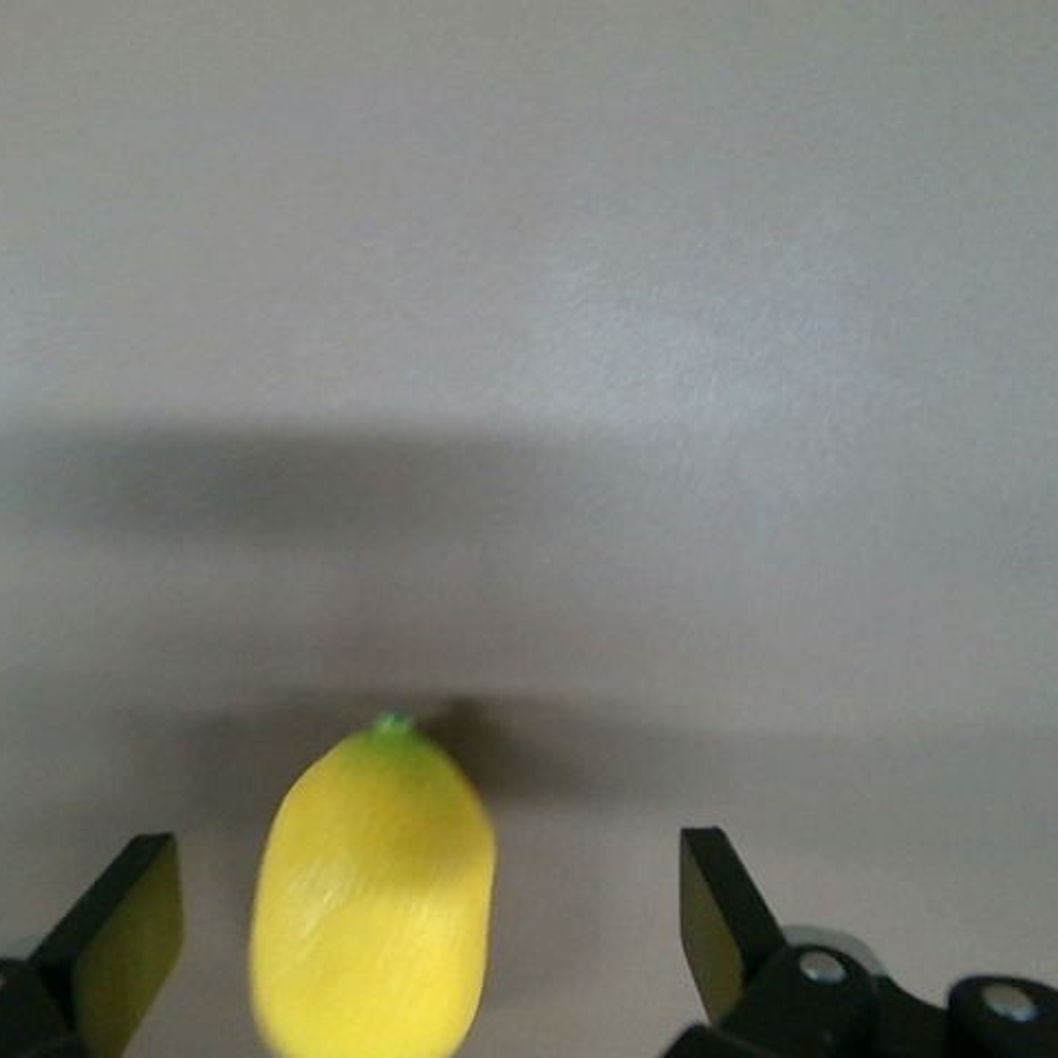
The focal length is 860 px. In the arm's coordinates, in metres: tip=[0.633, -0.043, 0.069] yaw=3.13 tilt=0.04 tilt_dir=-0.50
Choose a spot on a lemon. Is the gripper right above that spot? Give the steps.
Lemon: at (366, 948)
Where the gripper would land: (456, 717)
Error right in the picture ~ -0.017 m
Error up in the picture ~ -0.035 m
Picture right, in the arm's axes = (cos(yaw), sin(yaw)) = (cos(3.13), sin(3.13)) = (-1.000, 0.012)
Picture up, in the arm's axes = (-sin(yaw), cos(yaw)) = (-0.012, -1.000)
Move = error right * picture right + error up * picture up = -0.017 * (-1.000, 0.012) + (-0.035) * (-0.012, -1.000) = (0.017, 0.035) m
Target = tip + move = (0.633, -0.043) + (0.017, 0.035) = (0.650, -0.008) m
Distance to move = sqrt(0.017**2 + 0.035**2) = 0.039 m
Lined up (within 0.02 m)? 0.039 >= 0.02, so no
